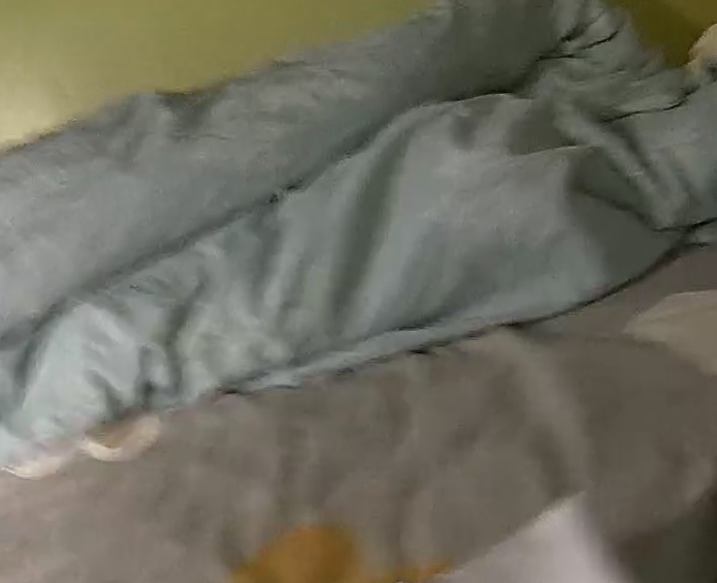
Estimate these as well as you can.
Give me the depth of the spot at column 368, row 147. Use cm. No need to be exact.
53 centimeters

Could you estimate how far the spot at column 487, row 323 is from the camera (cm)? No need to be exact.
48 centimeters

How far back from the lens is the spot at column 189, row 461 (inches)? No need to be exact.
16 inches

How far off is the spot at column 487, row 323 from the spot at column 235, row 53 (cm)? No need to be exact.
54 centimeters

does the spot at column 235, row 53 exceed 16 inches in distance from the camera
yes

